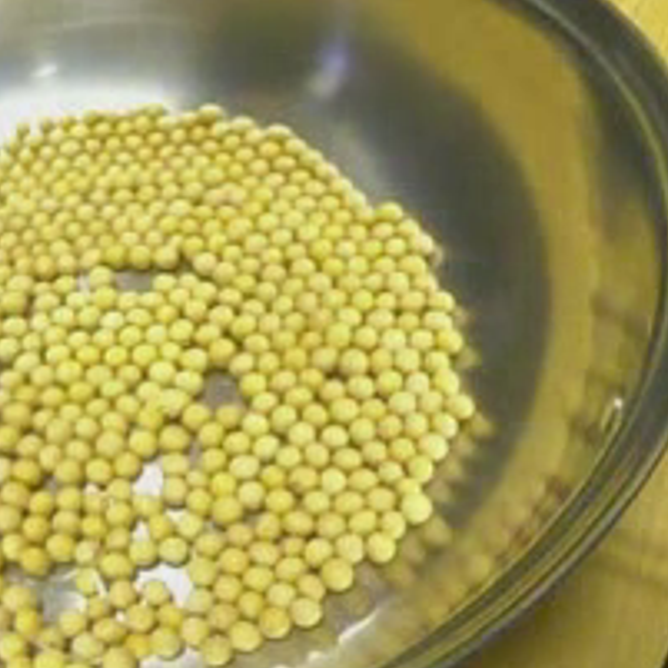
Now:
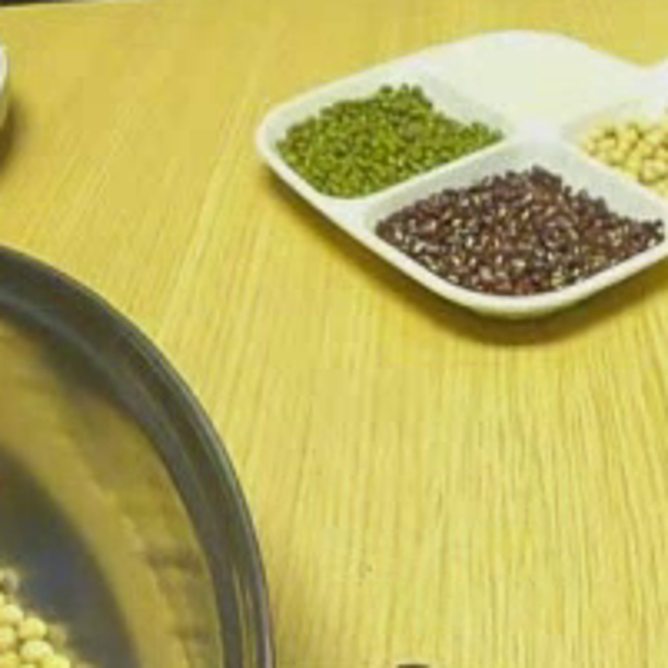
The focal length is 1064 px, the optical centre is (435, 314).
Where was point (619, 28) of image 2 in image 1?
out of view
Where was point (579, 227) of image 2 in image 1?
out of view
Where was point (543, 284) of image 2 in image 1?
out of view
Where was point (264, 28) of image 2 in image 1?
out of view
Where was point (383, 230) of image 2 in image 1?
out of view
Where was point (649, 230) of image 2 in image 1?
out of view
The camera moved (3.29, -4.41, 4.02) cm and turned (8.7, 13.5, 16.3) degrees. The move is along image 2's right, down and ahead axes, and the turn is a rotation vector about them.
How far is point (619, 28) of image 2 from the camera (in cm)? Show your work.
Same point in image 1: out of view, so can't triangulate
Estimated depth ≈ 51.0 cm
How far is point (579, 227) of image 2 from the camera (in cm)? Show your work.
Same point in image 1: out of view, so can't triangulate
Estimated depth ≈ 34.6 cm
